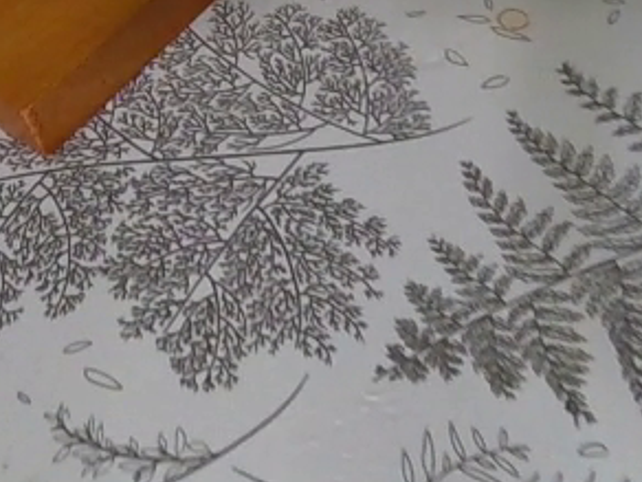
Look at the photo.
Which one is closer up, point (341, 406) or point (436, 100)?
point (341, 406)
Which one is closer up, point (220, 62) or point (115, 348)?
point (115, 348)
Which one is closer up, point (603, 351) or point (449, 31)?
point (603, 351)
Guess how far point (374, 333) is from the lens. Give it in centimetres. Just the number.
17.7
